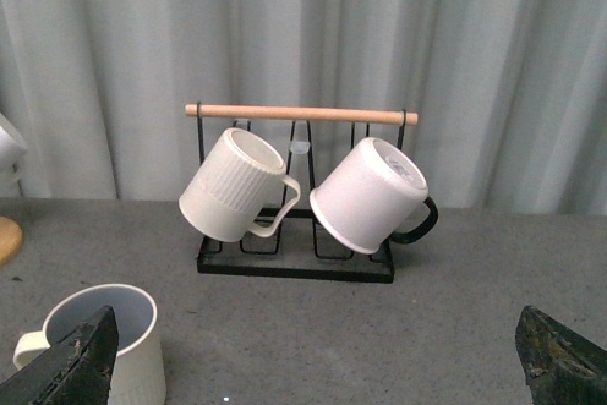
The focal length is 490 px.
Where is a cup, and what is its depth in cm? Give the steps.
Location: (244, 168)
Endpoints: (211, 238), (273, 148)
Apparent size = sqrt((273 - 211)**2 + (238 - 148)**2) = 109 px
True size ~ 11.6 cm
Distance from the camera = focal length * true size / apparent size = 490 * 11.6 / 109 = 52.1 cm
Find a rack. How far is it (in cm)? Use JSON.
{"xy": [300, 250], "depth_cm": 60.3}
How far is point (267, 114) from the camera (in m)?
0.537
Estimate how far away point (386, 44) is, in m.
0.601
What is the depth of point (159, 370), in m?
0.387
